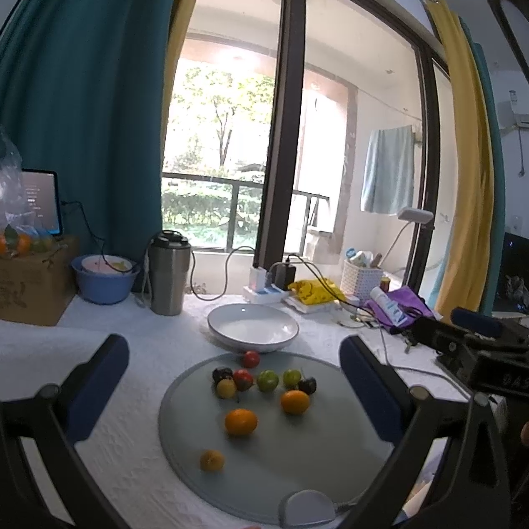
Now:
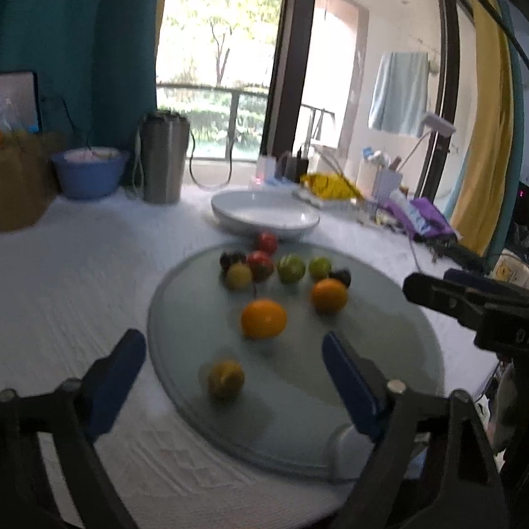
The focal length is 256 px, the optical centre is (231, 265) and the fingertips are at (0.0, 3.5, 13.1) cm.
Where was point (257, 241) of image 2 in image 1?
[243, 357]
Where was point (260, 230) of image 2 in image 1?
[245, 347]
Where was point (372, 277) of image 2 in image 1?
[339, 379]
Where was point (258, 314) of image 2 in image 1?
[236, 419]
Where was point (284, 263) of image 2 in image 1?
[262, 377]
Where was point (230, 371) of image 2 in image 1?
[214, 456]
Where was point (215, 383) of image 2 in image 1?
[204, 463]
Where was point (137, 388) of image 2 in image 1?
[151, 463]
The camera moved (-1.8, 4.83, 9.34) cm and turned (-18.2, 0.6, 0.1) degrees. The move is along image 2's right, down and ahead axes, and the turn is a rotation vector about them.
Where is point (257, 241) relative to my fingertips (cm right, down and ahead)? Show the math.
Match in image 1: (243, 357)
Lens distortion: too large to triangulate
Estimated depth ≈ 31.8 cm
Right of the camera = (x - centre x) · depth / focal length = (257 - 231) · 31.8 / 256 = 3.2 cm
Down from the camera = (y - centre y) · depth / focal length = (241 - 265) · 31.8 / 256 = -3.0 cm
Offset = (right, down, depth) - fingertips = (3.2, -3.0, 31.8) - (0.0, 3.5, 13.1) = (3.2, -6.5, 18.7) cm
If I closed now, would that point be between the fingertips? no
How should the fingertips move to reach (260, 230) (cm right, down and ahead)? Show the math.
Match in image 1: (245, 347)
Lens distortion: too large to triangulate
Estimated depth ≈ 33.9 cm
Right of the camera = (x - centre x) · depth / focal length = (260 - 231) · 33.9 / 256 = 3.8 cm
Down from the camera = (y - centre y) · depth / focal length = (230 - 265) · 33.9 / 256 = -4.6 cm
Offset = (right, down, depth) - fingertips = (3.8, -4.6, 33.9) - (0.0, 3.5, 13.1) = (3.8, -8.1, 20.8) cm
If I closed now, would that point be between the fingertips? no
